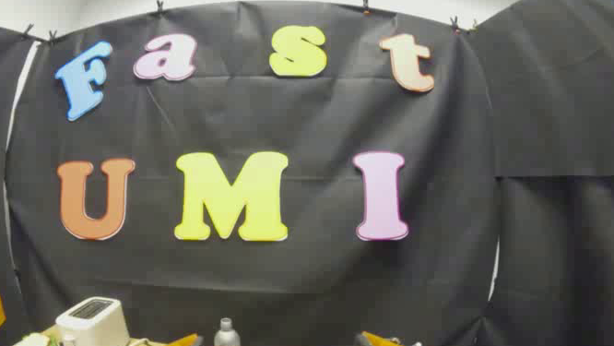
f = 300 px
Checking: how far is the white toaster at pixel x=94, y=330 from my camera right now? Reply in plain English.
The white toaster at pixel x=94, y=330 lies at roughly 505 millimeters from the camera.
Find the real distance, not the image one, between the surface at x=62, y=320 and the white toaster at pixel x=94, y=330. Reply in plain English.
The direct distance between the surface at x=62, y=320 and the white toaster at pixel x=94, y=330 works out to 99 millimeters.
How far back from the lens is the surface at x=62, y=320? Reply in plain English.
The surface at x=62, y=320 is at a depth of 473 millimeters.
What distance is the surface at x=196, y=249 from the camera at? Reply in plain English.
The surface at x=196, y=249 has a depth from the camera of 847 millimeters.
Quick check: how far is the surface at x=156, y=272 from the surface at x=196, y=249? Reply in plain English.
The surface at x=196, y=249 lies at a distance from the surface at x=156, y=272 of about 167 millimeters.
